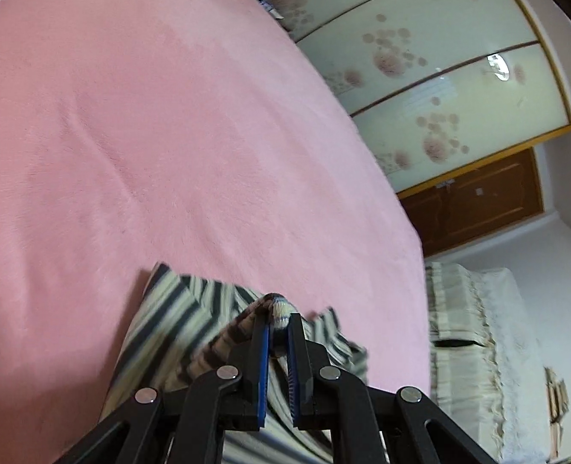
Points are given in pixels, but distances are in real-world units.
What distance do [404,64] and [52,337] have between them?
206.1 centimetres

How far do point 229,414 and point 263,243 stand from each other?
9.42 inches

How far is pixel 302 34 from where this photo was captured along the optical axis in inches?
60.51

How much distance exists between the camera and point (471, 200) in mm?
2292

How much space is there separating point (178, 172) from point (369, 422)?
0.807 feet

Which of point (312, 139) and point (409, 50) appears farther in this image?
point (409, 50)

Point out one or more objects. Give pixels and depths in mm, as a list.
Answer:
- pink bed (146, 137): 217 mm

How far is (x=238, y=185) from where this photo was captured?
30.1cm

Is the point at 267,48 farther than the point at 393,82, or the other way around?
the point at 393,82

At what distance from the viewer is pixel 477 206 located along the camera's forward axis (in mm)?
2293

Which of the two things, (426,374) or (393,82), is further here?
(393,82)

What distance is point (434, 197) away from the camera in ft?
8.022

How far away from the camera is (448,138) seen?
1.587m

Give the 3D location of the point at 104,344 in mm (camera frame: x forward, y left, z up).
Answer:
(126, 114, -68)

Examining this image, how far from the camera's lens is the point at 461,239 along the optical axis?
2.551 meters

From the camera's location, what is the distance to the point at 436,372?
3.513 feet

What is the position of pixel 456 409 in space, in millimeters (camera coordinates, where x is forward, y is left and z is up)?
(844, -836, -809)

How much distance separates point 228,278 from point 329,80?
187.9 centimetres
